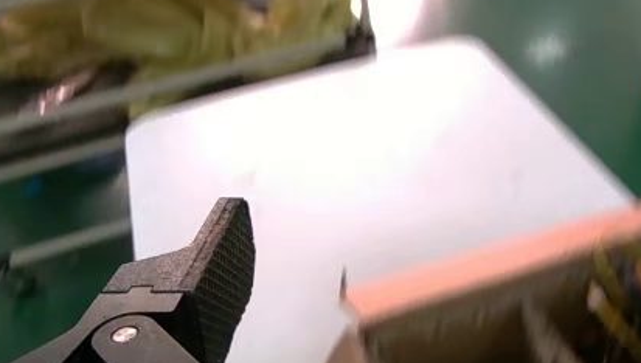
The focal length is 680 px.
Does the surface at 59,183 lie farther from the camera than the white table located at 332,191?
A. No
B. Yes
B
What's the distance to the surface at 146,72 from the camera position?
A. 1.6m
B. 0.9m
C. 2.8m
A
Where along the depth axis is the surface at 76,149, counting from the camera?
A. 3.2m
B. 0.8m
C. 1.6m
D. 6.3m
C
